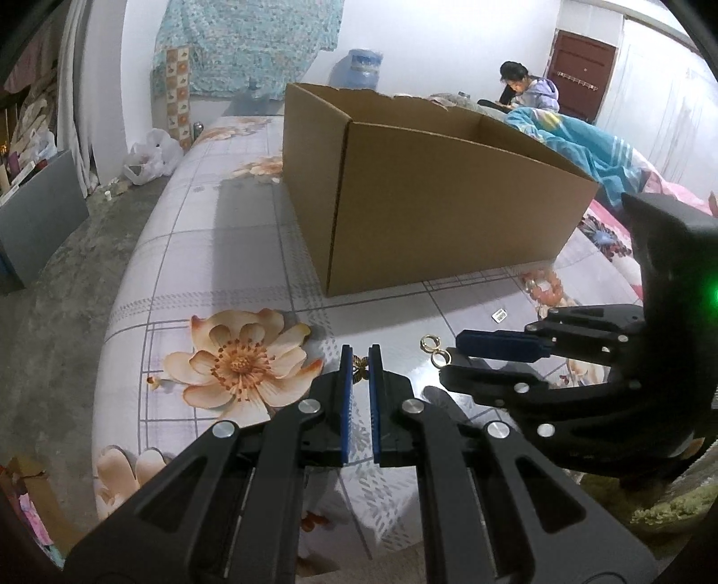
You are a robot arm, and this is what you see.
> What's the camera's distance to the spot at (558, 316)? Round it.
14 centimetres.
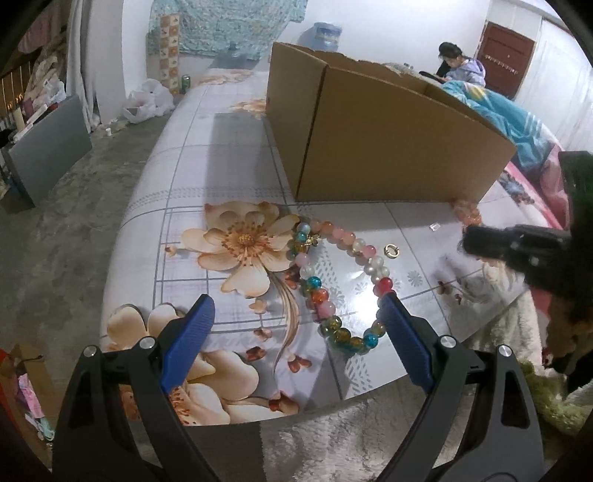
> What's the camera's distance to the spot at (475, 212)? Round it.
24 centimetres.
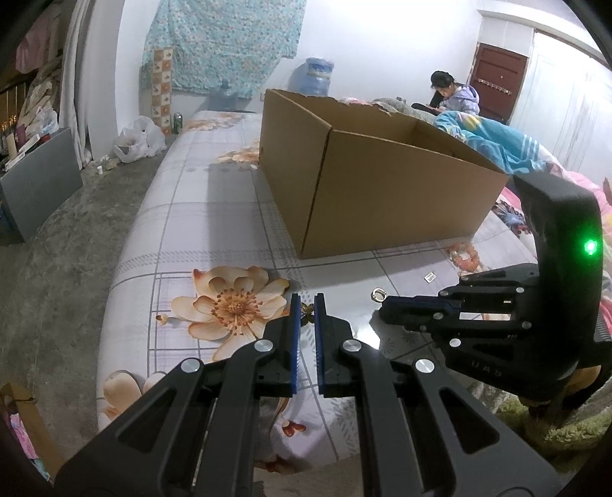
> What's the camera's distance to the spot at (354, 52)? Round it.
164 centimetres.
